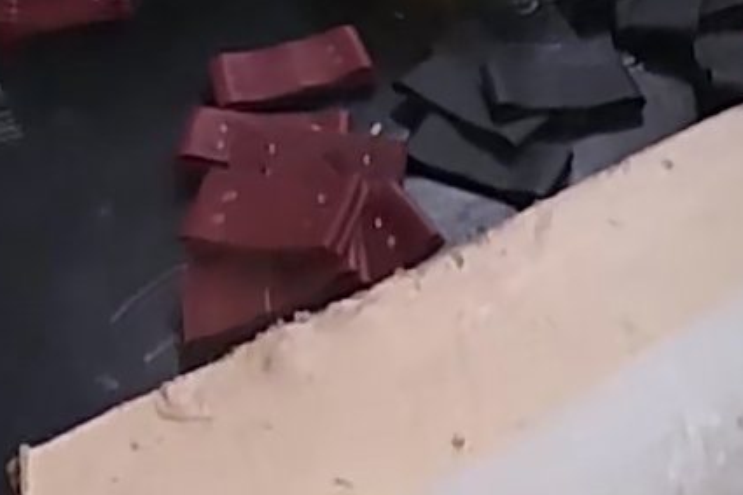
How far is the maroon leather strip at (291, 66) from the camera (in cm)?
44.0
